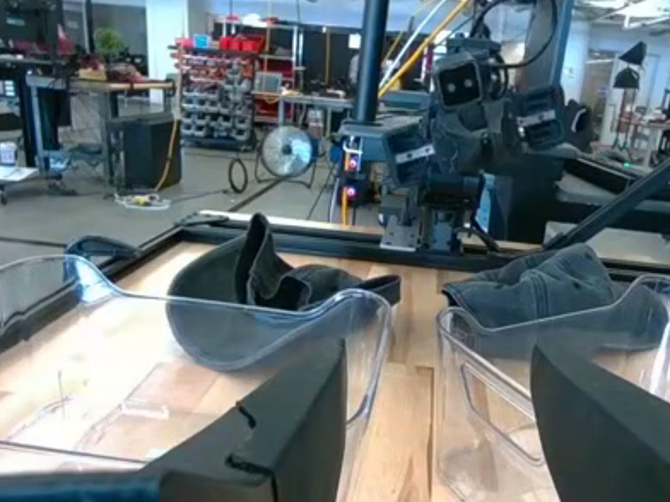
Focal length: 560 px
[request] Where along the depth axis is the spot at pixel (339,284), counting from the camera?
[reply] around 590 mm
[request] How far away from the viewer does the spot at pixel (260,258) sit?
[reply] around 570 mm
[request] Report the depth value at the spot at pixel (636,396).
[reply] around 76 mm
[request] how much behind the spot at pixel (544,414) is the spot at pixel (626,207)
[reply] around 592 mm
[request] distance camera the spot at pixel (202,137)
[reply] around 4783 mm
